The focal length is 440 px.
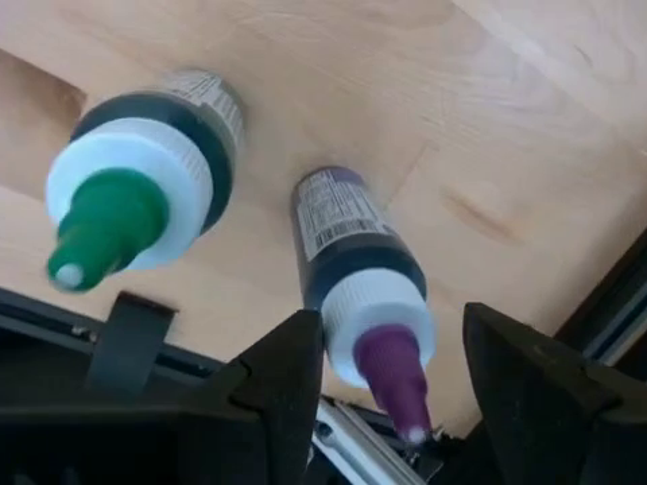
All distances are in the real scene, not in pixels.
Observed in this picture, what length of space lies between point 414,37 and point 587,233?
12.3cm

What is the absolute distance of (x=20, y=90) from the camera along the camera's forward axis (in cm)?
15.2

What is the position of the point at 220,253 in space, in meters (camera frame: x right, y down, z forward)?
(-0.043, 0.005, 0.186)

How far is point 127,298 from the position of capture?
7.55 inches

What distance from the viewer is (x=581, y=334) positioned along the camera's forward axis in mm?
213

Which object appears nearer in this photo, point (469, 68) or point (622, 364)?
point (469, 68)

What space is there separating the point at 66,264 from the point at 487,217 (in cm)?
16.7

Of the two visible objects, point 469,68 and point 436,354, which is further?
point 436,354

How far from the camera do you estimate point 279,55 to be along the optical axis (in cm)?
15.4

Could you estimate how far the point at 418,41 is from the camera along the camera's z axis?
0.15m

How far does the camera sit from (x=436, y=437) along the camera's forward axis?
9.78 inches

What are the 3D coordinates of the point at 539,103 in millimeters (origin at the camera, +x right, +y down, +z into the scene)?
(87, -56, 169)

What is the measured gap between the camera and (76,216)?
7.1cm

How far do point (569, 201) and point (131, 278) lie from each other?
0.638ft

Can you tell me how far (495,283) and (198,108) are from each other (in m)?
0.16

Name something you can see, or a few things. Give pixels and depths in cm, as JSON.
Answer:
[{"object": "green-tipped bottle", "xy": [135, 175], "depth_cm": 7.8}, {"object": "white cap", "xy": [378, 317], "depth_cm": 9.1}, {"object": "purple-tipped bottle", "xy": [351, 256], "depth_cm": 10.5}]

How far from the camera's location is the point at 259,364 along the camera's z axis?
72 millimetres

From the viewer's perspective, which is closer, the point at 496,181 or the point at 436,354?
the point at 496,181
